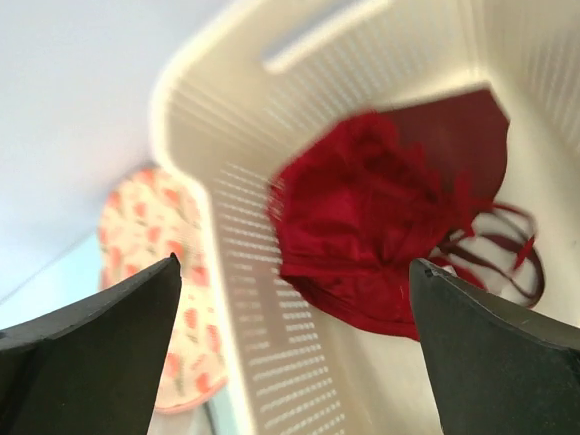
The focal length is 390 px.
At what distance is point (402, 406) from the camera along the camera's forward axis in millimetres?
354

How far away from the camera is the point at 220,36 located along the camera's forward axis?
286 mm

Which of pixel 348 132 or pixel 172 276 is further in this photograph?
pixel 348 132

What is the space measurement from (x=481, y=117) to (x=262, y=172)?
21.0cm

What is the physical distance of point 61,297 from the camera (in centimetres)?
66.7

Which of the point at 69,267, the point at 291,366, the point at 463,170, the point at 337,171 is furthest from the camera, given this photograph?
the point at 69,267

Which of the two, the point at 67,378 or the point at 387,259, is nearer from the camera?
the point at 67,378

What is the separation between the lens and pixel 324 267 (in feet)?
1.161

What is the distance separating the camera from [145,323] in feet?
0.377

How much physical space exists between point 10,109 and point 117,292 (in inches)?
14.94

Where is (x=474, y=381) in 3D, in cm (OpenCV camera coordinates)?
(4.5, 4.0, 9.4)

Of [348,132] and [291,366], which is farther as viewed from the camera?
[348,132]

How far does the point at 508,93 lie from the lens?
0.339 metres

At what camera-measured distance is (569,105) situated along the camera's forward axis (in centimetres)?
24.9

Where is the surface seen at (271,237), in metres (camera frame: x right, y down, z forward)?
(-0.017, 0.019, 0.364)

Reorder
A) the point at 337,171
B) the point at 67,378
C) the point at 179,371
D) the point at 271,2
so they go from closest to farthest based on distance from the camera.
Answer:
the point at 67,378 < the point at 271,2 < the point at 337,171 < the point at 179,371

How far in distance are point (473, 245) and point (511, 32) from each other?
175 mm

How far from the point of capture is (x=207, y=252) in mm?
301

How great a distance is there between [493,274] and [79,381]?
1.117 feet

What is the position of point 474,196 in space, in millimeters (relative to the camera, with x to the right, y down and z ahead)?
(161, -18, 336)

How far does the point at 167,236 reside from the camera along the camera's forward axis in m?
0.501

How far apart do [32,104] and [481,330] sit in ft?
1.454

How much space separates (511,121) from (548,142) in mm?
50
